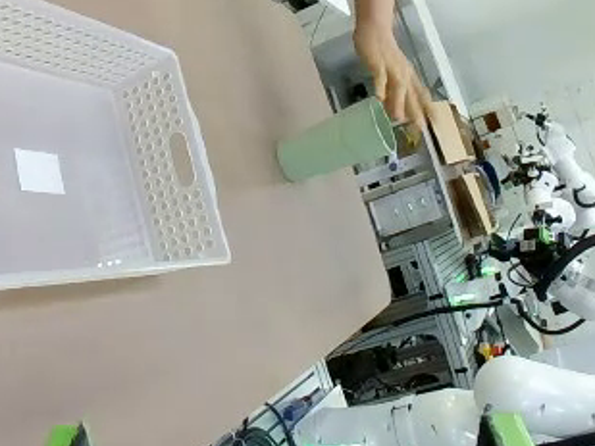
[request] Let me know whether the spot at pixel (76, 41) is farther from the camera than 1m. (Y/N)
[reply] N
